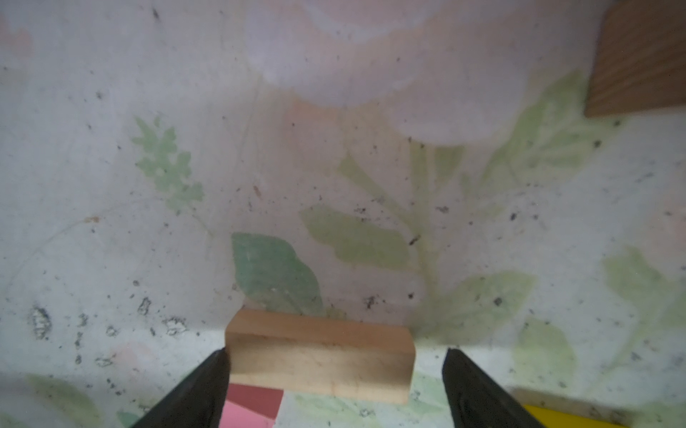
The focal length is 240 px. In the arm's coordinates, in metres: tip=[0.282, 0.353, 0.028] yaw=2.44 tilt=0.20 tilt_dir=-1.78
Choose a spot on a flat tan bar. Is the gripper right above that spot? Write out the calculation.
Flat tan bar: pixel (314, 334)
Where the gripper would land: (334, 362)
Gap right in the image ≈ -0.009 m
Gap up in the image ≈ 0.009 m
Image right, in the arm's axes = (cos(yaw), sin(yaw)) = (cos(2.44), sin(2.44)) = (-0.764, 0.645)
Image up, in the arm's axes = (-sin(yaw), cos(yaw)) = (-0.645, -0.764)
Move = gap right · image right + gap up · image up = -0.009 · (-0.764, 0.645) + 0.009 · (-0.645, -0.764) = (0.001, -0.013) m
Target = tip + move = (0.282, 0.353) + (0.001, -0.013) = (0.283, 0.340) m
Length of the move = √(0.001² + (-0.013)²) = 0.013 m
Lined up (within 0.02 m)? 0.013 < 0.02, so yes
